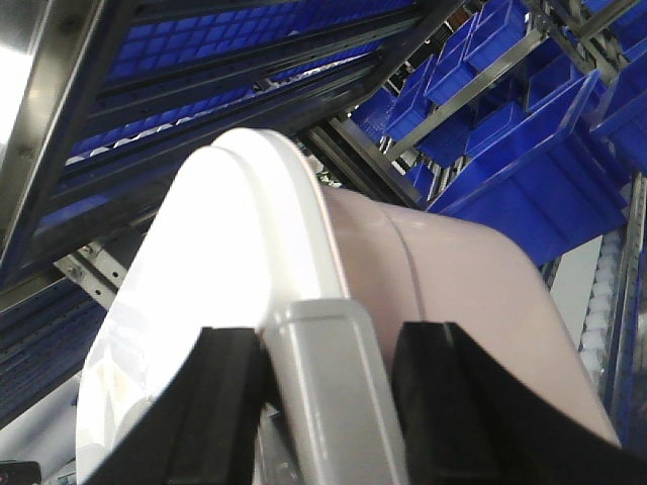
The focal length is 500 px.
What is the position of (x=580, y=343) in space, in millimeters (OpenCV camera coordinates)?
(334, 152, 652)

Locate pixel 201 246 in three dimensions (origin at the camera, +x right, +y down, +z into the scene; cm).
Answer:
(-3.7, 0.6, 15.2)

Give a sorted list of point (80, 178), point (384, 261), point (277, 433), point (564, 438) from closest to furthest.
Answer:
1. point (564, 438)
2. point (277, 433)
3. point (384, 261)
4. point (80, 178)

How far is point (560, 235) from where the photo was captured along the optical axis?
0.78 metres

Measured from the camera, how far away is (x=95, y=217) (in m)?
0.62

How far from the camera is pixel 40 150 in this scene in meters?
0.37

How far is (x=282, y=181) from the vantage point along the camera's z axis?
129 mm

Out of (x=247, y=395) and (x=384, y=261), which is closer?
(x=247, y=395)

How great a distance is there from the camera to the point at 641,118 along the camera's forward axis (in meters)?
0.72

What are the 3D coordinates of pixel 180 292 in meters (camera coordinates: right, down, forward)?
(-0.045, 0.021, 0.160)

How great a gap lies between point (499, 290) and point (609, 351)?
1.726ft

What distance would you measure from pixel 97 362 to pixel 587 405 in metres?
0.19

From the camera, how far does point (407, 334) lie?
104mm

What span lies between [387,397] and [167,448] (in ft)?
0.12

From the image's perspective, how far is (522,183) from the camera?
0.74 metres

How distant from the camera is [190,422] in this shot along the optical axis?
0.08 m

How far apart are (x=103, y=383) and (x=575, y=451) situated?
0.18 metres

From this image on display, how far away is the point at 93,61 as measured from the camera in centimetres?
32.3

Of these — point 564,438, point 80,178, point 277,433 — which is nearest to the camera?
point 564,438

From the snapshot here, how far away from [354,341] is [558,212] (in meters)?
0.72

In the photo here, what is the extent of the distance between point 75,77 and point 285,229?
0.27 m

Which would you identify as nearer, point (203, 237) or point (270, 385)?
point (270, 385)

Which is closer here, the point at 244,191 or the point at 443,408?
the point at 443,408
